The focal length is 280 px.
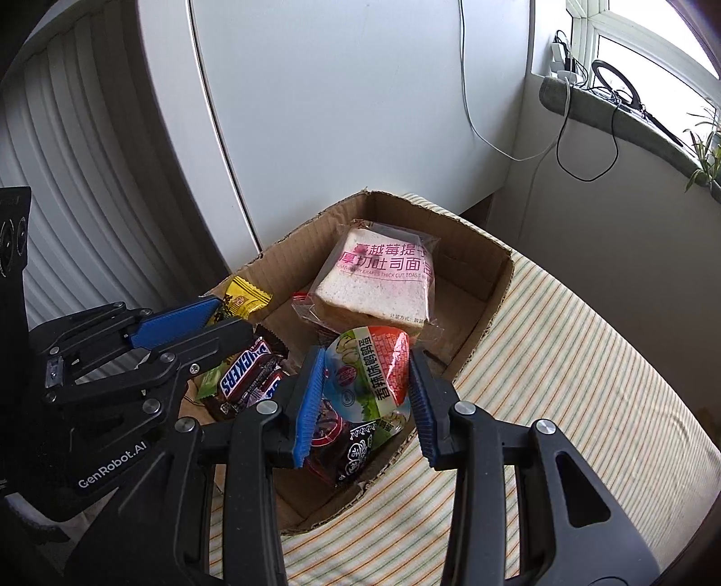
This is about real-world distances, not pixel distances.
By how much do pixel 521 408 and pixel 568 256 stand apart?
54.4cm

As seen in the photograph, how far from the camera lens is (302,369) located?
9.5cm

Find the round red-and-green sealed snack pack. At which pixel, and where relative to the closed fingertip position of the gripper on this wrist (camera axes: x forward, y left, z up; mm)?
(367, 377), offset (-33, -1, 3)

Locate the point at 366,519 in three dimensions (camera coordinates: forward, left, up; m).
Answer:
(0.135, -0.003, -0.155)

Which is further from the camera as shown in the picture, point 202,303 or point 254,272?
point 254,272

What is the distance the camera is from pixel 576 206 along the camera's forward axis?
464mm

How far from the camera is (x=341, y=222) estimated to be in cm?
26.9

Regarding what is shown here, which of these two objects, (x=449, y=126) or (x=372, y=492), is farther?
(x=449, y=126)

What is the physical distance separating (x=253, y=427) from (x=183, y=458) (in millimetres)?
23

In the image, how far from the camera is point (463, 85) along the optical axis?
0.317 m

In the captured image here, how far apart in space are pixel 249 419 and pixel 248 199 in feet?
0.726

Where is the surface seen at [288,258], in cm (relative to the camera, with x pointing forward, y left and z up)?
(23.7, 6.4, 2.3)

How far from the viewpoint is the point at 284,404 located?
78mm

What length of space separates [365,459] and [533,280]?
9.48 inches

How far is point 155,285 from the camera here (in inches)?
13.01

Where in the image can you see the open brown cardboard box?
[491, 288]

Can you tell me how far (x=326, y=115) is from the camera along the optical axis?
234 millimetres

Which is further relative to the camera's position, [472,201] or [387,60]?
[472,201]

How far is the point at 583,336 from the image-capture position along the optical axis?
0.207 m
